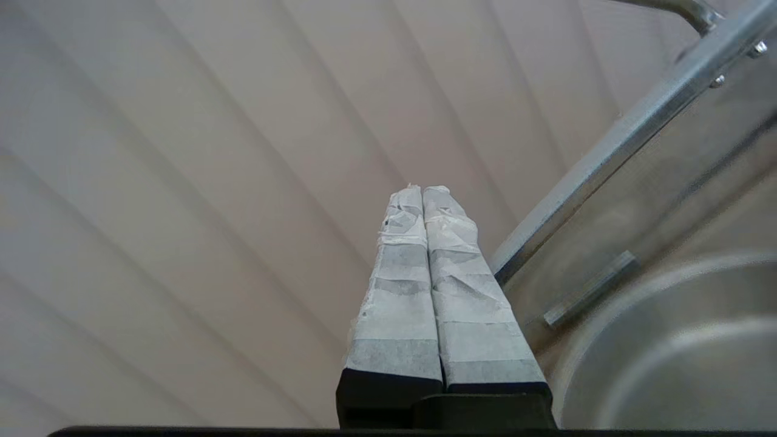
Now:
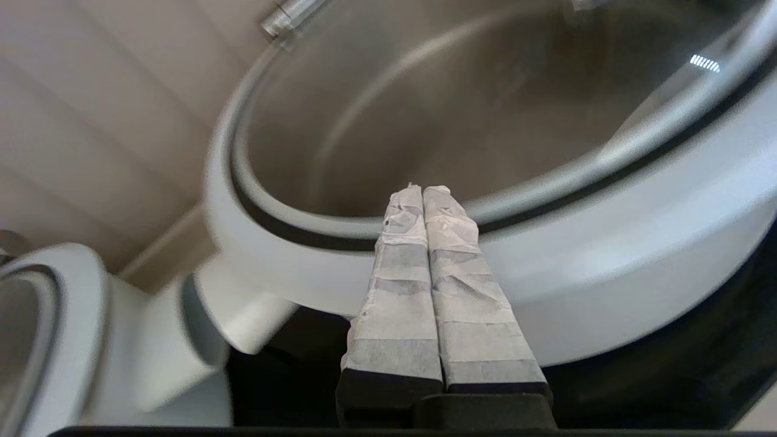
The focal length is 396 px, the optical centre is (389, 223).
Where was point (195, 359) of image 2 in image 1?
out of view
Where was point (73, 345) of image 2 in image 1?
out of view
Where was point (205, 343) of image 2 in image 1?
out of view
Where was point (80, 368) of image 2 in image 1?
out of view
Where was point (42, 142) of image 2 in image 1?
[331, 398]
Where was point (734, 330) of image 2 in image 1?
out of view
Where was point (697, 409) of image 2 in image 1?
out of view
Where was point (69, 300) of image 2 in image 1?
out of view
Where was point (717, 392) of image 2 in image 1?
out of view
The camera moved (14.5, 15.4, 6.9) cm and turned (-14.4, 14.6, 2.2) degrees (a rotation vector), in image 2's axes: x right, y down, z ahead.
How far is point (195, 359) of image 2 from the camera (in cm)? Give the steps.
In image 1: out of view, so can't triangulate
Estimated depth: about 21.1 cm
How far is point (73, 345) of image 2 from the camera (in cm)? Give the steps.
In image 1: out of view, so can't triangulate
Estimated depth: about 20.4 cm
